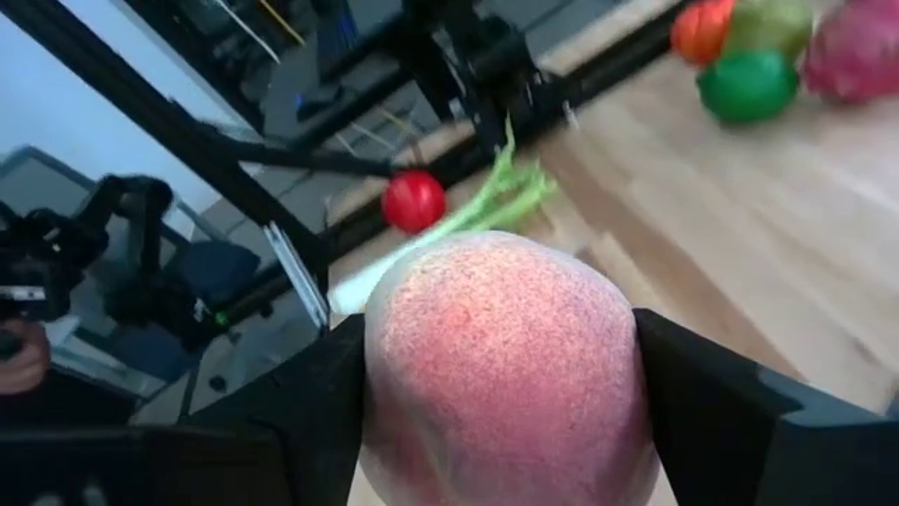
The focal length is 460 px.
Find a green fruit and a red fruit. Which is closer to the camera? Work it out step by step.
Green fruit: at (747, 83), depth ~ 42.3 cm
Red fruit: at (413, 198), depth ~ 57.1 cm
Depths: 42.3 < 57.1
Closer to the camera: green fruit
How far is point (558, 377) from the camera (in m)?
0.082
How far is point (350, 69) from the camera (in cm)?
98.3
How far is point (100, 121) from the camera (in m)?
2.235
